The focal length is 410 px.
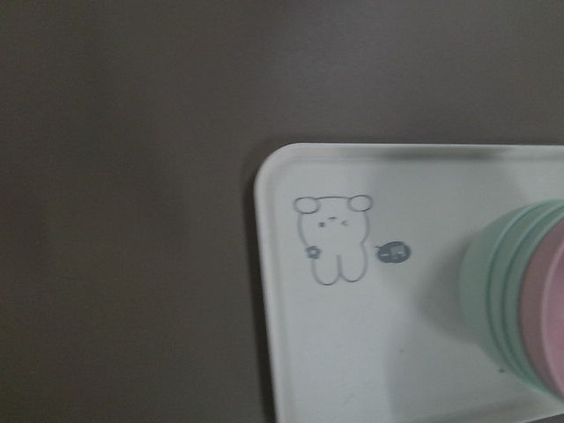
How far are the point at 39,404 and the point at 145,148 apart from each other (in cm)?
16.0

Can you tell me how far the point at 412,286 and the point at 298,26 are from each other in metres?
0.202

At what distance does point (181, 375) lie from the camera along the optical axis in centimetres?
25.5

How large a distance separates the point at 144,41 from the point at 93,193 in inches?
3.87

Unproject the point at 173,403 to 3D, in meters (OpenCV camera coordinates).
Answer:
(-0.067, 0.117, 0.253)

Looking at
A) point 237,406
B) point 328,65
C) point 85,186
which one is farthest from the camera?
point 328,65

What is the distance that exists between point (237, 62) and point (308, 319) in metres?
0.177

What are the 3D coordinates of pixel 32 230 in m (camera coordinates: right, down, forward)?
(-0.142, 0.009, 0.233)

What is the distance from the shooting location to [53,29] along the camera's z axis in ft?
0.787

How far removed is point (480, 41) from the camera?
32.8cm

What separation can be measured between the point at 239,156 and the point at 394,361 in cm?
18.1

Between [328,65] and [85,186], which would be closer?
[85,186]

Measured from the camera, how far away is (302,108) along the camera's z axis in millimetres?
284

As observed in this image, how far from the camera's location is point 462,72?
1.047ft

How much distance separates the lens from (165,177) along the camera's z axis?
0.254 metres

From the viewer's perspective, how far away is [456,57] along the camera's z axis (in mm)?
318

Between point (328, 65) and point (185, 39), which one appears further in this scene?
point (328, 65)

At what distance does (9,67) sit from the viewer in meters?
0.232

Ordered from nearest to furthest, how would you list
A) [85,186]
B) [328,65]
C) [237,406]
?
[85,186] → [237,406] → [328,65]

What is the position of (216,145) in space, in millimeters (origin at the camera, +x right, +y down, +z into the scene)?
(-43, -44, 264)

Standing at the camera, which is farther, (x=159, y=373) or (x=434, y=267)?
(x=434, y=267)

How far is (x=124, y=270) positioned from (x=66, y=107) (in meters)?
0.102

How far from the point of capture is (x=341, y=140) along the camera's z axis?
0.950 feet
